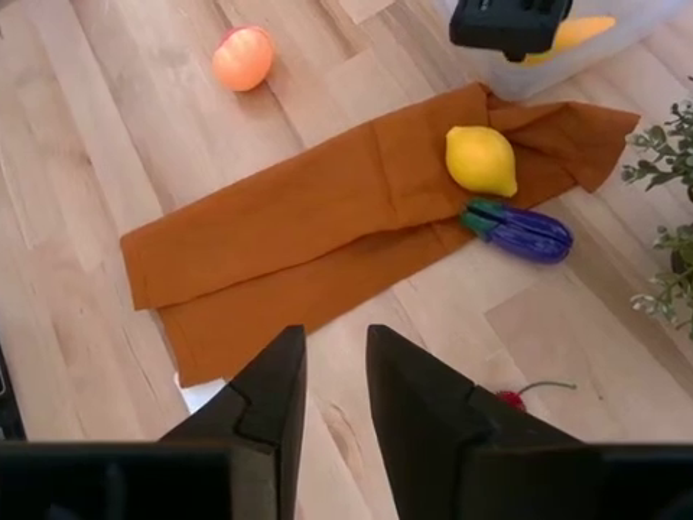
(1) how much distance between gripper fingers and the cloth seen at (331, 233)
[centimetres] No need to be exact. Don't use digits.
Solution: Twenty-six centimetres.
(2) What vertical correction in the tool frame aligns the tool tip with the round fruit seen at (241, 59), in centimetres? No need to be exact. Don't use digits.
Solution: Eight centimetres up.
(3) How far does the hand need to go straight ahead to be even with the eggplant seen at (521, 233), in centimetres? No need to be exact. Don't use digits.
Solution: Twenty-one centimetres.
